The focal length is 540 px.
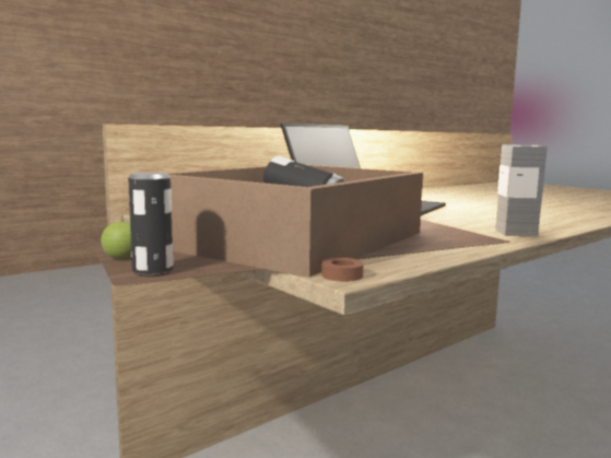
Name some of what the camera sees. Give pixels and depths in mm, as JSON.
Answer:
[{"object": "can", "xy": [151, 223], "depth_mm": 699}, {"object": "box", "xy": [520, 190], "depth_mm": 1021}]

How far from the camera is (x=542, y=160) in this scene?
1008mm

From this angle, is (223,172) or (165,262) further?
(223,172)

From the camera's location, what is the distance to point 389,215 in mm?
919

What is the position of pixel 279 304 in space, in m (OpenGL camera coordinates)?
(-0.077, -0.221, -1.573)

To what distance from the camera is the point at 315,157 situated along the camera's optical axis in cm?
133.8

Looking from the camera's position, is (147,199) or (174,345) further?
(174,345)

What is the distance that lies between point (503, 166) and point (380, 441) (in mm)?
882

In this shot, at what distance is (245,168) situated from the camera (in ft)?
3.377

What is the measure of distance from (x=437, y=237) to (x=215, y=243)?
0.432 meters

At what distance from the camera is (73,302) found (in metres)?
2.695

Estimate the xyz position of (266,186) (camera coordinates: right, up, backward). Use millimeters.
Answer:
(-54, 59, -741)

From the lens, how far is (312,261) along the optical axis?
28.52 inches

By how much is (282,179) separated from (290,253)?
286 millimetres

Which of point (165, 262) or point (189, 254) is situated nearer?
point (165, 262)

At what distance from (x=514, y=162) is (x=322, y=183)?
37.8 centimetres

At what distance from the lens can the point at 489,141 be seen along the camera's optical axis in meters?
2.147

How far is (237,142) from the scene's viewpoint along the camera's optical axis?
55.11 inches
